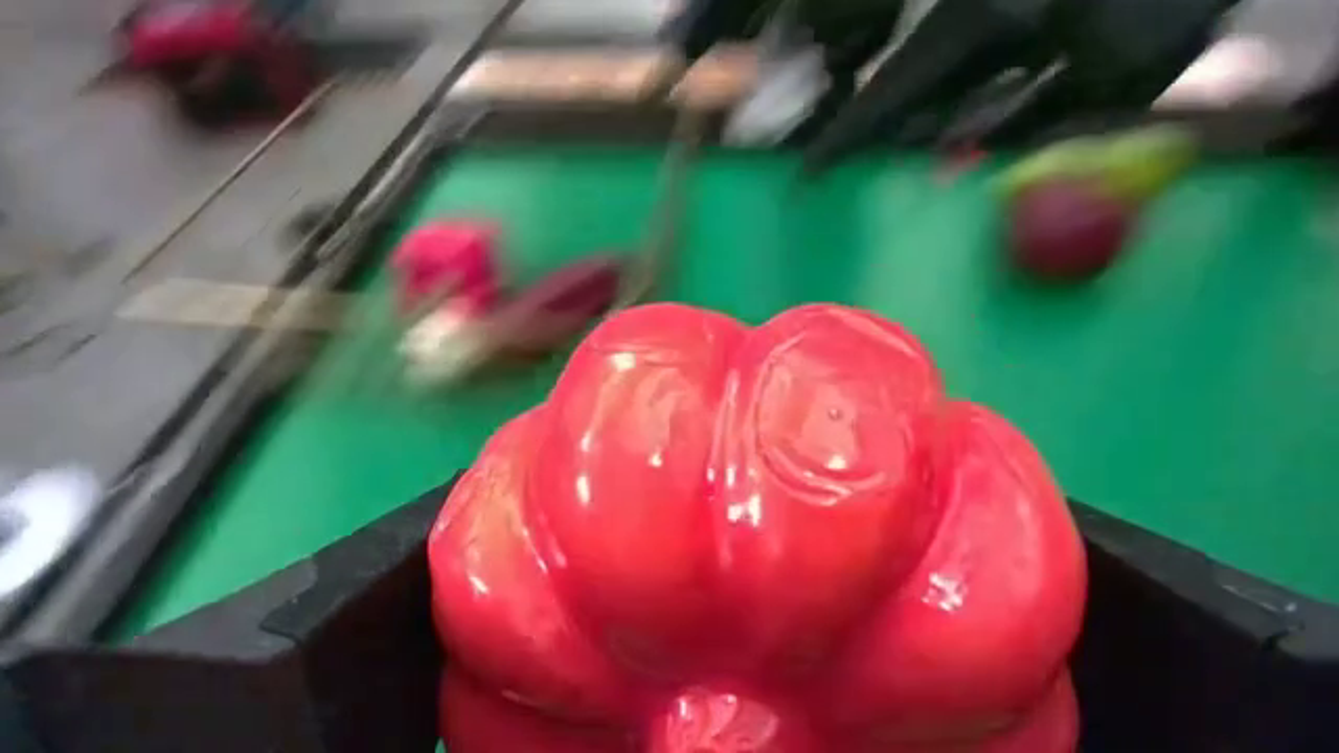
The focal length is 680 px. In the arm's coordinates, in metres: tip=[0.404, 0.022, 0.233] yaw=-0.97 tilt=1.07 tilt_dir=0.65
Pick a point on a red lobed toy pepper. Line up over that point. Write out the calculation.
Red lobed toy pepper: pixel (764, 521)
Going straight down, the gripper lands at: (737, 501)
Offset right in the image ≈ 0.003 m
Offset up in the image ≈ -0.026 m
Image right, in the arm's axes = (cos(yaw), sin(yaw)) = (cos(-0.97), sin(-0.97)) = (0.565, -0.825)
Image up, in the arm's axes = (-sin(yaw), cos(yaw)) = (0.825, 0.565)
Move = offset right · image right + offset up · image up = 0.003 · (0.565, -0.825) + (-0.026) · (0.825, 0.565) = (-0.020, -0.017) m
New position = tip + move = (0.404, 0.022) + (-0.020, -0.017) = (0.384, 0.005) m
Length of the move = √((-0.020)² + (-0.017)²) = 0.026 m
Lined up already (within 0.02 m)? 0.026 ≥ 0.02, so no
